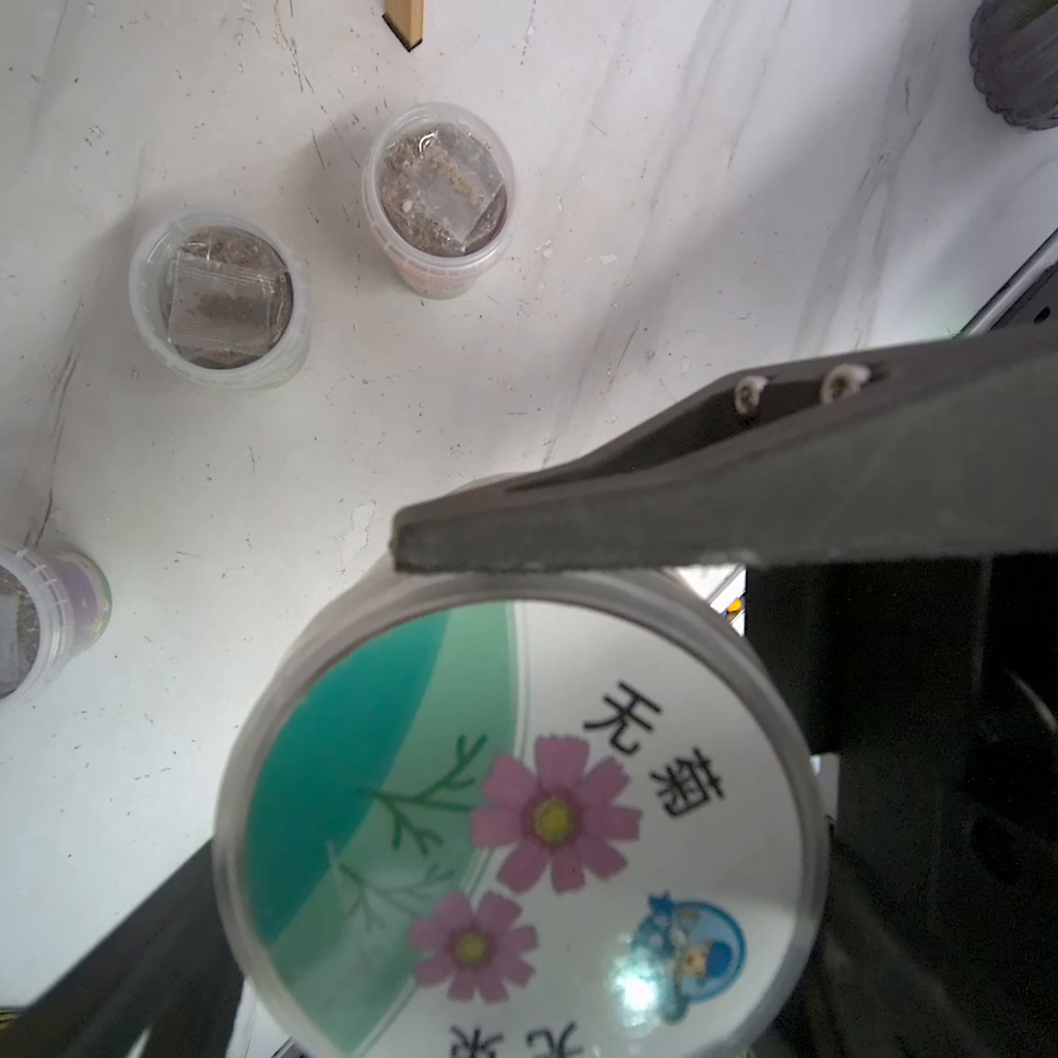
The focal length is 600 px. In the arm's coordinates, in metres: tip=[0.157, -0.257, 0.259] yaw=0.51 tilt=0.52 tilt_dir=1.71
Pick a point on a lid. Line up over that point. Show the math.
Lid: pixel (520, 821)
Where the gripper would land: (528, 858)
Gap right in the picture ≈ -0.005 m
Gap up in the picture ≈ 0.017 m
Picture right, in the arm's axes = (cos(yaw), sin(yaw)) = (cos(0.51), sin(0.51)) = (0.873, 0.488)
Picture up, in the arm's axes = (-sin(yaw), cos(yaw)) = (-0.488, 0.873)
Move = gap right × picture right + gap up × picture up = -0.005 × (0.873, 0.488) + 0.017 × (-0.488, 0.873) = (-0.013, 0.012) m
New position = tip + move = (0.157, -0.257) + (-0.013, 0.012) = (0.144, -0.245) m
Length of the move = √((-0.013)² + 0.012²) = 0.018 m
Already lined up (within 0.02 m)? 0.018 < 0.02, so yes
